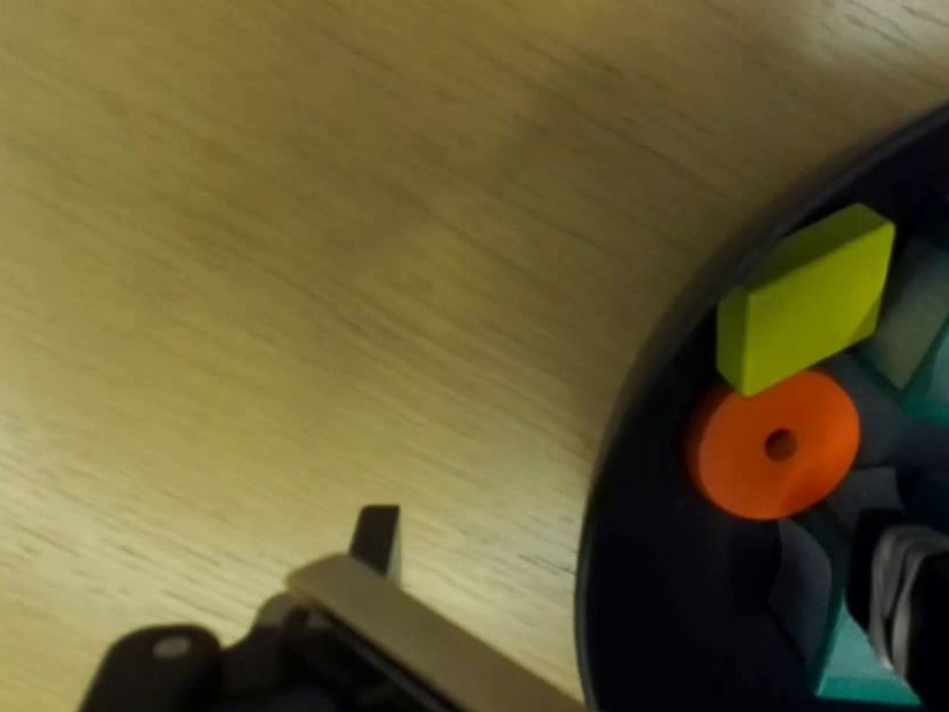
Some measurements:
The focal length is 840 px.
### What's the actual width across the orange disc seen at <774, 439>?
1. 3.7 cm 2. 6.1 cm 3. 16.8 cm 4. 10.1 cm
1

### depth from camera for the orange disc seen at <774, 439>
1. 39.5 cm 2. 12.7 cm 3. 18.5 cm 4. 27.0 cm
3

